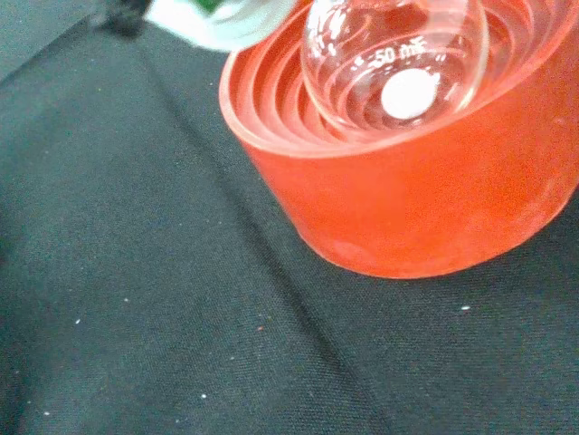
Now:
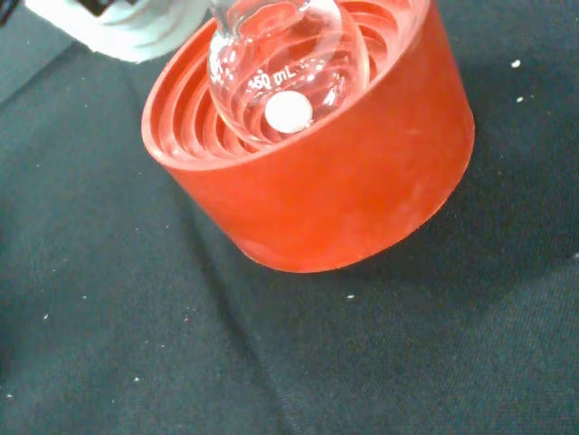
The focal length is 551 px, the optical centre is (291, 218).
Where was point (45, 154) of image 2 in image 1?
[56, 139]
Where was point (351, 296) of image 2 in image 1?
[465, 307]
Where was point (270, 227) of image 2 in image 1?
[379, 225]
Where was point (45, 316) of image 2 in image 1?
[77, 321]
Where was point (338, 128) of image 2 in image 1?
[494, 112]
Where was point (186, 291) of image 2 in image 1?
[254, 295]
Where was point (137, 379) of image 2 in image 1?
[204, 396]
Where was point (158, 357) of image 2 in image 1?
[229, 371]
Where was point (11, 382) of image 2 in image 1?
[44, 397]
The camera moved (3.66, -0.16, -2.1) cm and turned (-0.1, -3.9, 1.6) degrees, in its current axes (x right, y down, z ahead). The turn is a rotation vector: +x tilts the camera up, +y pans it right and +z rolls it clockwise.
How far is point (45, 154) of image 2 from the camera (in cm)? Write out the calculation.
Match in image 1: (56, 139)
Lens distortion: small
Corrected for the turn = (56, 139) rotated by (0.1, 3.9, -1.6) degrees = (97, 146)
Shift in x = 97 − 45 = 52 px
Pixels from centre = 97 − 291 = -194 px
Depth = (focal length × move right − pixels from centre × move ahead) / shift = (551 × 3.66 − (-194) × (-2.1)) / 52 = (2016.66 − 407.4) / 52 = 1609.26 / 52 = 30.9 cm
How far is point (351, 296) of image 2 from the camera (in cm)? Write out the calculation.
Match in image 1: (465, 307)
Lens distortion: small
Corrected for the turn = (465, 307) rotated by (0.1, 3.9, -1.6) degrees = (510, 303)
Shift in x = 510 − 351 = 159 px
Pixels from centre = 510 − 291 = 219 px
Depth = (focal length × move right − pixels from centre × move ahead) / shift = (551 × 3.66 − 219 × (-2.1)) / 159 = (2016.66 − (-459.9)) / 159 = 2476.56 / 159 = 15.6 cm
